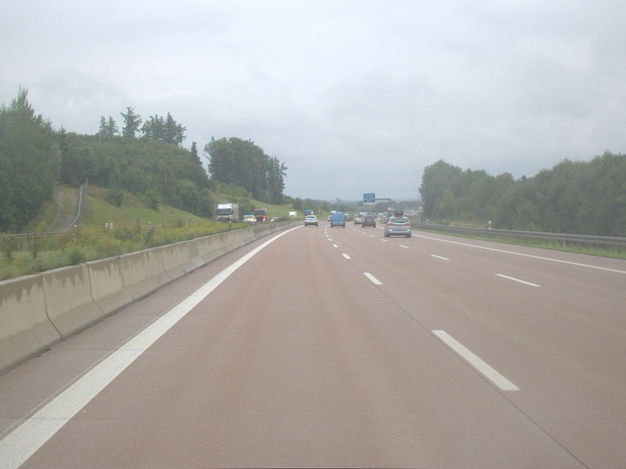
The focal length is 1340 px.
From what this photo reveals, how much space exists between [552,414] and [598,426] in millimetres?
599

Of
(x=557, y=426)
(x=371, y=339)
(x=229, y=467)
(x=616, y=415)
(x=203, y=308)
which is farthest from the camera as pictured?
(x=203, y=308)

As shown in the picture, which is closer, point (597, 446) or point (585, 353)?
point (597, 446)

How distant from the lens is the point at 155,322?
18.5m

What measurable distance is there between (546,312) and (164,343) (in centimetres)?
796

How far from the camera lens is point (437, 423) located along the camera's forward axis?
1003 cm

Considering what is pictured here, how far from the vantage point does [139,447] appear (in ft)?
29.0

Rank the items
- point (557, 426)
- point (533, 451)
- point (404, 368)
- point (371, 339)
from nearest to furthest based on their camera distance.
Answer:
point (533, 451) → point (557, 426) → point (404, 368) → point (371, 339)

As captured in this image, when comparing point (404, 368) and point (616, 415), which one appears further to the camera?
point (404, 368)

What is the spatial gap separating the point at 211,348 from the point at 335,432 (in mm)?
5925

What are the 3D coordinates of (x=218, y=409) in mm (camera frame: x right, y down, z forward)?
(-746, 1366, 10528)

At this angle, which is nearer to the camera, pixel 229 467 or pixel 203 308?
pixel 229 467

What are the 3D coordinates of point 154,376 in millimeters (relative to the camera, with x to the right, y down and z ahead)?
(-1491, 1328, 12609)

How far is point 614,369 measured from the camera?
1353 centimetres

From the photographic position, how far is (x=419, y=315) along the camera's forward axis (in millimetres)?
20148

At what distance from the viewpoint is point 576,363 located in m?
14.0

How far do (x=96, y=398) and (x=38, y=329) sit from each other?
3.61 meters

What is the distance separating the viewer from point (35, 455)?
847 centimetres

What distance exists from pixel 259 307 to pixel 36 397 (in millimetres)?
10833

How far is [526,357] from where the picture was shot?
574 inches

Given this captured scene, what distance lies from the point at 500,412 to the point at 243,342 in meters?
5.87

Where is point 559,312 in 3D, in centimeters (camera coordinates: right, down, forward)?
(392, 124, 2136)

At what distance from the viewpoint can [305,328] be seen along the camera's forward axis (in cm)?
1787
